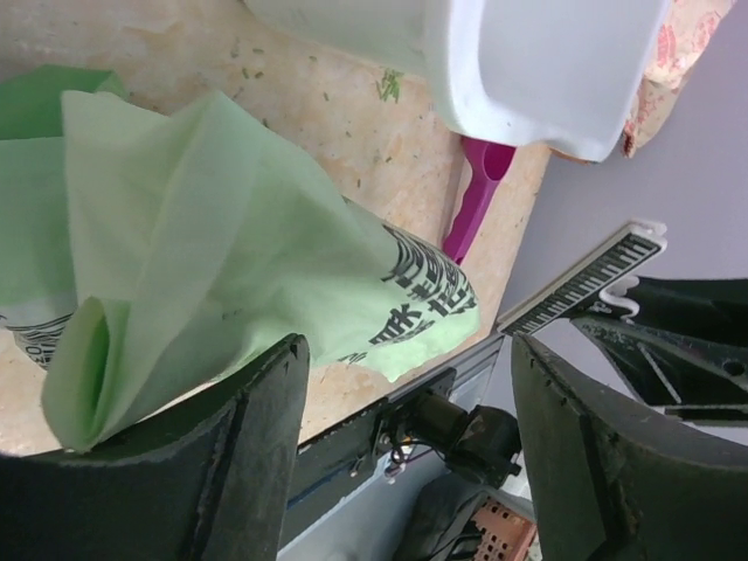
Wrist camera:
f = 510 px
Question: To grab the bag @ column 175, row 295, do I steer left or right?
Answer: left

Question: How far apart are the fingertips and the magenta scoop (millimetres)? Digits only.
Answer: 385

Question: For this image, determine the depth of the bag @ column 175, row 295. (Unit: millimetres) Digits only.
Answer: 100

